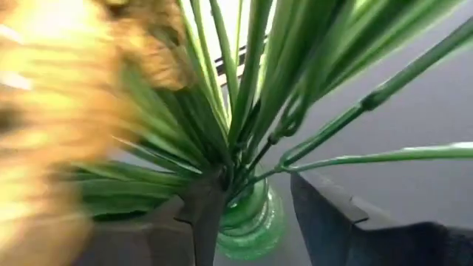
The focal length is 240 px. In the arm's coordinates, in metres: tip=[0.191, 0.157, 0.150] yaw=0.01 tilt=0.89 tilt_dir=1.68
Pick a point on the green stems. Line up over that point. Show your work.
Green stems: at (244, 126)
Spot straight below the gripper: (268, 230)
Gap right in the image ≈ -0.006 m
Gap up in the image ≈ 0.022 m
Image right, in the arm's axes = (cos(yaw), sin(yaw)) = (cos(0.01), sin(0.01)) = (1.000, 0.010)
Image up, in the arm's axes = (-sin(yaw), cos(yaw)) = (-0.010, 1.000)
Move = gap right · image right + gap up · image up = -0.006 · (1.000, 0.010) + 0.022 · (-0.010, 1.000) = (-0.006, 0.022) m
Target = tip + move = (0.191, 0.157) + (-0.006, 0.022) = (0.185, 0.179) m
Distance to move = √((-0.006)² + 0.022²) = 0.023 m
Lined up before moving (within 0.02 m)? 0.023 ≥ 0.02, so no
